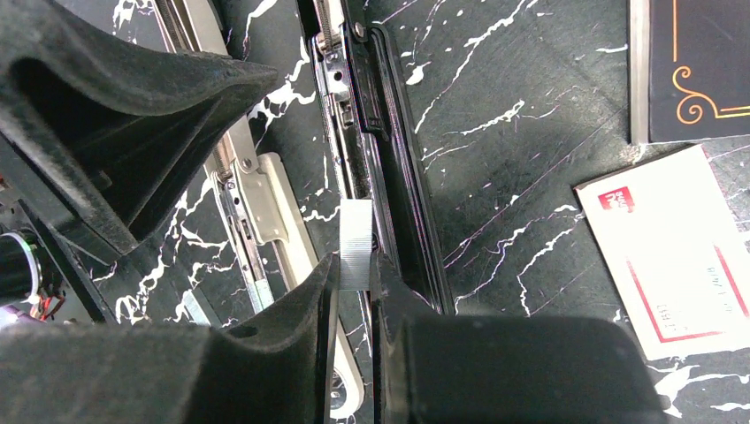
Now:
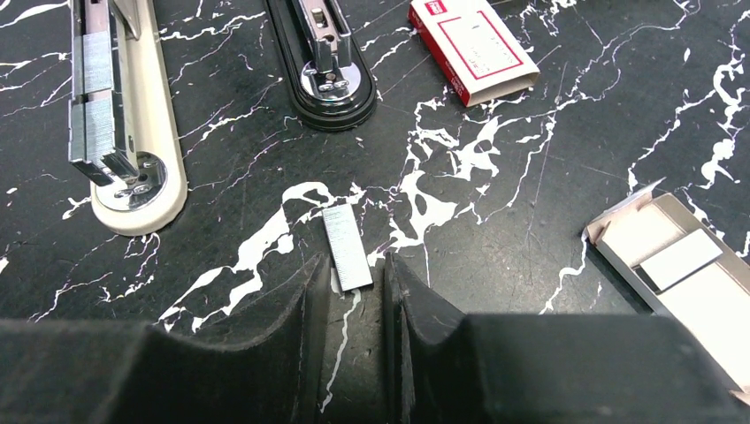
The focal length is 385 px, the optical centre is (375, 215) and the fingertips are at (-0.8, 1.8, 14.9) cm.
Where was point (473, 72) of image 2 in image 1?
[658, 328]
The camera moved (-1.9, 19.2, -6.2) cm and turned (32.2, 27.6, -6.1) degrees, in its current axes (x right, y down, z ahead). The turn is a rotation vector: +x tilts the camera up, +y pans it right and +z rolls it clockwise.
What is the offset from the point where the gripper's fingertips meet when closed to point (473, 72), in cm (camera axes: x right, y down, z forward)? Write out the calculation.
Same point in image 1: (658, 328)
Lens distortion: small
With the camera's turn undone = (658, 328) rotated by (-32.2, -27.6, 6.1) degrees = (459, 608)
Shift in y = 608 - 72 = 536 px
Pixels from centre = 608 - 215 = 393 px
Depth = (focal length * move down - pixels from centre * move ahead) / shift = (385 * 19.2 - 393 * (-6.2)) / 536 = (7392 - (-2436.6)) / 536 = 9828.6 / 536 = 18.3 cm
Right of the camera = (x - centre x) * depth / focal length = (473 - 375) * 18.3 / 385 = 4.7 cm
Down from the camera = (y - centre y) * depth / focal length = (72 - 215) * 18.3 / 385 = -6.8 cm
From the fingertips = (right, down, depth) - fingertips = (4.7, -6.8, 18.3) - (-0.8, 1.8, 14.9) = (5.5, -8.6, 3.4) cm
Between the fingers? no
